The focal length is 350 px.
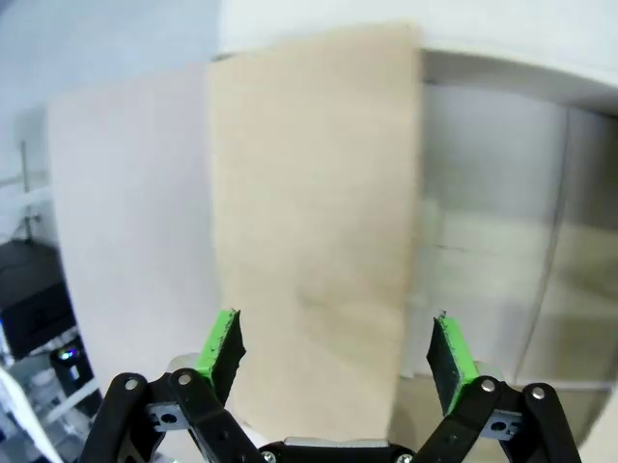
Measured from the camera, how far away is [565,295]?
229 mm

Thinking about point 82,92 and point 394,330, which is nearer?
point 394,330

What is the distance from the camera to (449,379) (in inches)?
4.37

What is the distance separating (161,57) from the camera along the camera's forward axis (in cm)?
117.6

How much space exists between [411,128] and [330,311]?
0.09 meters

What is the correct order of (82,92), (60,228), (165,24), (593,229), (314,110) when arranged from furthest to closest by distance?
(165,24) → (60,228) → (82,92) → (593,229) → (314,110)

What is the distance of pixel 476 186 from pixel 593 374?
0.22 meters

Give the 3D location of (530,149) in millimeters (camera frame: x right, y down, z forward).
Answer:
(160, -63, 214)

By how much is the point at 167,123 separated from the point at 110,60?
1.40 m

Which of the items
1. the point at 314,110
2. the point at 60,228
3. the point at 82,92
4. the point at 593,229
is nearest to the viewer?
the point at 314,110

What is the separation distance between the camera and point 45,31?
1319mm

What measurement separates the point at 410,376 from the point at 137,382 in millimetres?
263

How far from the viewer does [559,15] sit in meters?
0.11

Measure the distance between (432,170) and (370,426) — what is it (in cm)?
17.9

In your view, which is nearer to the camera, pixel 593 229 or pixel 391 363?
pixel 391 363

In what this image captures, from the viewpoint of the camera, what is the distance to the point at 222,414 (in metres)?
0.08

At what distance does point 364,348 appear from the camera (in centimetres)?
16.5

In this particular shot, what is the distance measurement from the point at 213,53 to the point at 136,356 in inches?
41.69

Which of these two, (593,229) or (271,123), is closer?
(271,123)

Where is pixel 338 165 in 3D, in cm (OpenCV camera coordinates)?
(1.2, -3.0, 14.6)

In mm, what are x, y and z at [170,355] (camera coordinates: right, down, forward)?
(-175, 150, 402)

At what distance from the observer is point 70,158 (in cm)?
36.7

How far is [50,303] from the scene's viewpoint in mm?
1190
